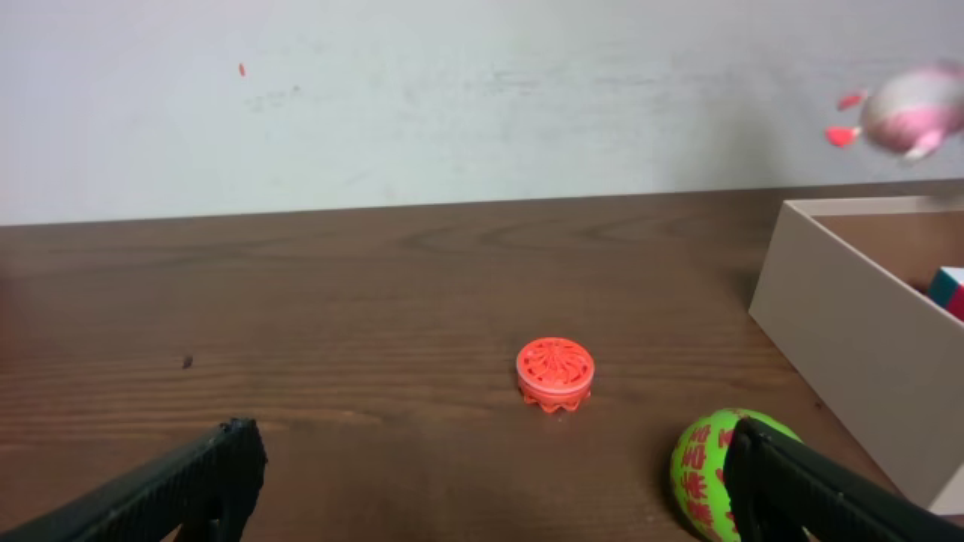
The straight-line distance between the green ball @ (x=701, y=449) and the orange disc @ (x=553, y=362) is 11.8 centimetres.
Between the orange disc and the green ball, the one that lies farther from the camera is the orange disc.
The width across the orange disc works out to 4.9 centimetres.
